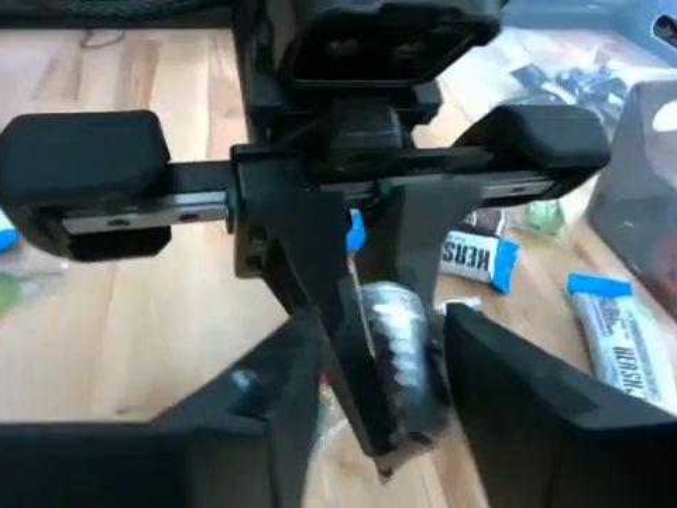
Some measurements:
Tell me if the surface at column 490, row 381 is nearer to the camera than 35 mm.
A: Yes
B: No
B
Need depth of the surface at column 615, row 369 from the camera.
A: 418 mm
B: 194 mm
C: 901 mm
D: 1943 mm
B
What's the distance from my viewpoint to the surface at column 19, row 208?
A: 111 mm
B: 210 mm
A
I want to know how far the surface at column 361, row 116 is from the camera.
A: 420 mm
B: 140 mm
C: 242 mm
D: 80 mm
B
